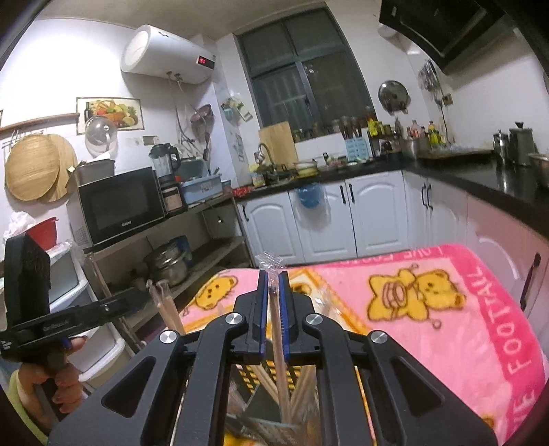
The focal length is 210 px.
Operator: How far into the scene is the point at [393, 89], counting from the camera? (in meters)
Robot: The camera's distance to the point at [393, 89] comes out to 1.34 metres.
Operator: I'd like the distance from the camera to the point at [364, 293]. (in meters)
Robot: The point at [364, 293] sits 0.41 metres from the camera.
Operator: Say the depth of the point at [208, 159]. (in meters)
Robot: The point at [208, 159] sits 1.87 metres from the camera.
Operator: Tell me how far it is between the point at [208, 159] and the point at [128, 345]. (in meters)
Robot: Measured in 3D, the distance from the point at [208, 159] to the point at [128, 345] is 1.68 metres.
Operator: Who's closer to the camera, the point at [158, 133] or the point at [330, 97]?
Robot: Of the point at [158, 133] and the point at [330, 97], the one in front from the camera's view is the point at [158, 133].
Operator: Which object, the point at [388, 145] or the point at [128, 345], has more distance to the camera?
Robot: Comparing how far the point at [388, 145] and the point at [128, 345] are from the camera, the farther is the point at [388, 145].
